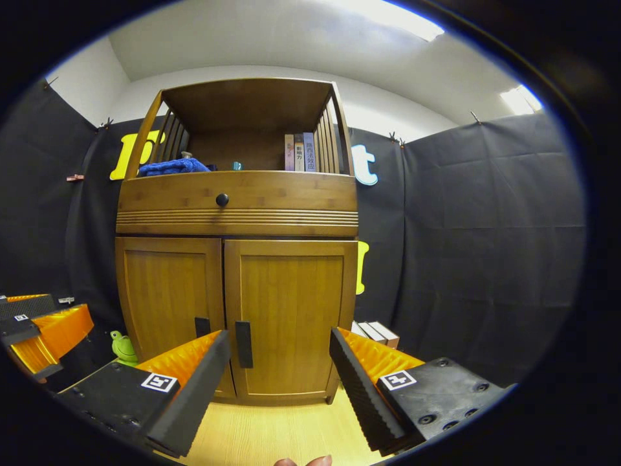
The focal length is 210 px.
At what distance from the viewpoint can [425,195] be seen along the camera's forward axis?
1.068m

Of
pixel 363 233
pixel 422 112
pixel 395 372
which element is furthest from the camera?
pixel 422 112

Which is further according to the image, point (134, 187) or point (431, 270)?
point (431, 270)

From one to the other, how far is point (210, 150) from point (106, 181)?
56.5cm

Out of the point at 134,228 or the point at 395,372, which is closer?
the point at 395,372

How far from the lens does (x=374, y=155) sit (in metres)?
1.155

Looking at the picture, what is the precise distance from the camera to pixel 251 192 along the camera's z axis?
1.286 ft

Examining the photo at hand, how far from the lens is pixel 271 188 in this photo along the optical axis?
0.402 metres

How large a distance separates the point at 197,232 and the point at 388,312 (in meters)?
1.168

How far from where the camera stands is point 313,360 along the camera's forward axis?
396 millimetres

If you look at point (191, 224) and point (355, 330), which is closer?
point (191, 224)

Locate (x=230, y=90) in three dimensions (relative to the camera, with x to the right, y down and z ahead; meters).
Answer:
(-0.233, -0.535, 0.486)

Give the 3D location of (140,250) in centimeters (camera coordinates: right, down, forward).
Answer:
(-35.5, 4.1, 32.6)

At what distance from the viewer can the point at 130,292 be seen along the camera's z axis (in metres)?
0.310

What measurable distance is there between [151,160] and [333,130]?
57.4 centimetres

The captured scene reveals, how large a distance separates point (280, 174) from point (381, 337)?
58.6 cm

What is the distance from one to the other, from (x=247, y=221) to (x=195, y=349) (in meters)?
0.312

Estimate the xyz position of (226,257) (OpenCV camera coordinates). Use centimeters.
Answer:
(-16.0, 5.3, 37.0)

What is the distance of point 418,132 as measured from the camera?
1.352m

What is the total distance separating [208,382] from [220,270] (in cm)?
31.5

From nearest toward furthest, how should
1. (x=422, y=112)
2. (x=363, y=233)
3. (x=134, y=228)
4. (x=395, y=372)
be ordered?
(x=395, y=372) < (x=134, y=228) < (x=363, y=233) < (x=422, y=112)

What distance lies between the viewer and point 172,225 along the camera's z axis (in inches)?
13.71

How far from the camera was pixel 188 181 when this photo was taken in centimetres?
36.4
